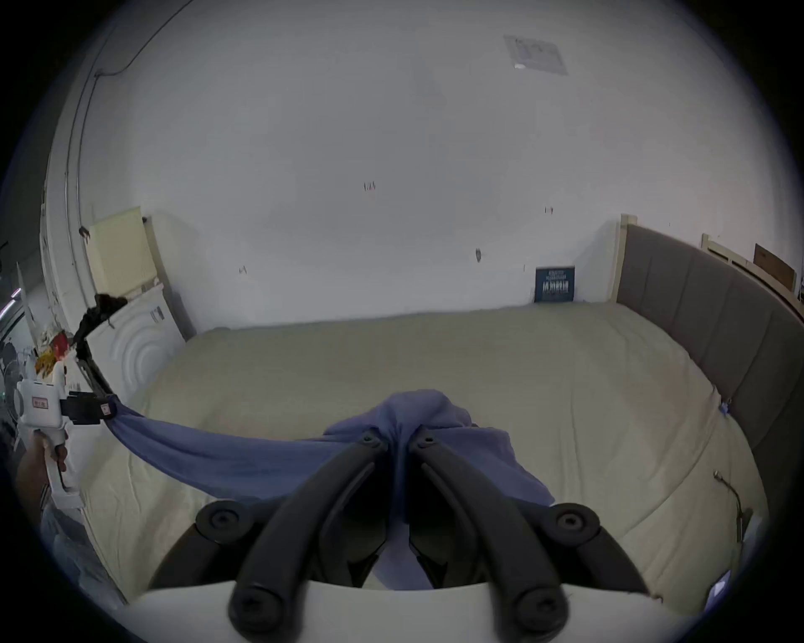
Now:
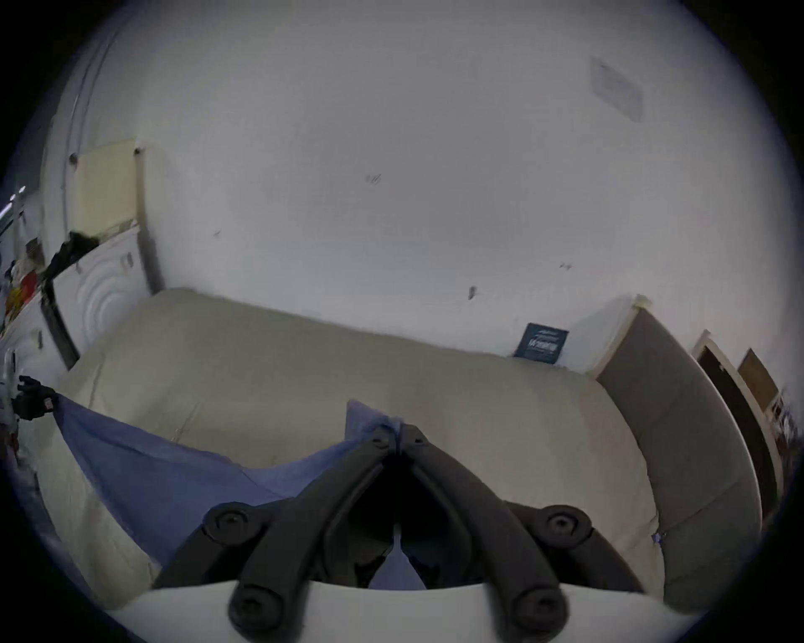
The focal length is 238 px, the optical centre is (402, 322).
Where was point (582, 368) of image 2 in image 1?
[602, 296]
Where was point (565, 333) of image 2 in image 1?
[572, 269]
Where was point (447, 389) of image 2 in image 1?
[482, 337]
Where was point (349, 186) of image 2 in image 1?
[351, 195]
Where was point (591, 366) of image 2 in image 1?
[608, 292]
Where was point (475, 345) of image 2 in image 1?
[495, 302]
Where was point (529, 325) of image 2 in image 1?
[537, 271]
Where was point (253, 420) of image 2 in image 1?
[312, 400]
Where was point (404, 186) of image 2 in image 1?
[395, 182]
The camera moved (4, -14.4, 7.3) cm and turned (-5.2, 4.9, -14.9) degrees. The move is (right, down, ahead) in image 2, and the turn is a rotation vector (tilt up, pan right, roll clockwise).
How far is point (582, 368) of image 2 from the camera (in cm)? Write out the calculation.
Same point in image 1: (602, 296)
Lens distortion: too large to triangulate
Depth: about 76.2 cm
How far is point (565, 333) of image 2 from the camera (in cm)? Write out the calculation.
Same point in image 1: (572, 269)
Lens distortion: too large to triangulate
Depth: about 71.1 cm
